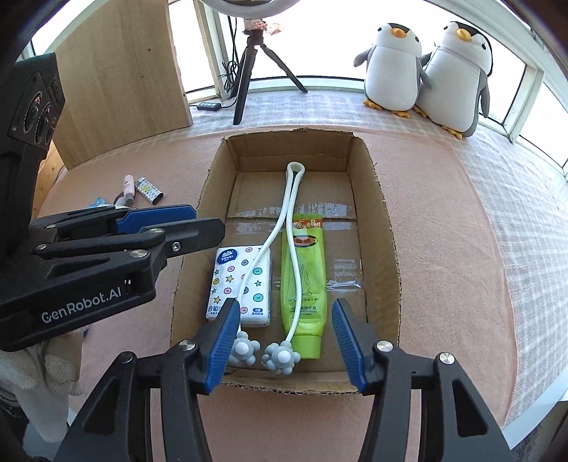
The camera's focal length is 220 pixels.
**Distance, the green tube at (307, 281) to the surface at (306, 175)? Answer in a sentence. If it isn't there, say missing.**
Taking depth into account, the green tube at (307, 281) and the surface at (306, 175) are 0.148 meters apart.

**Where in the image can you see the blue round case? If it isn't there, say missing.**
missing

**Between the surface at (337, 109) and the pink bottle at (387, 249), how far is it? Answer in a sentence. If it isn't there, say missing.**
missing

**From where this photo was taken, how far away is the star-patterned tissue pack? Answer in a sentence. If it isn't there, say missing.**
From the viewpoint of this photo, the star-patterned tissue pack is 0.187 meters away.

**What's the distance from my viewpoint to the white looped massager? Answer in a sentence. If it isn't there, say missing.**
In this image, the depth of the white looped massager is roughly 0.217 meters.

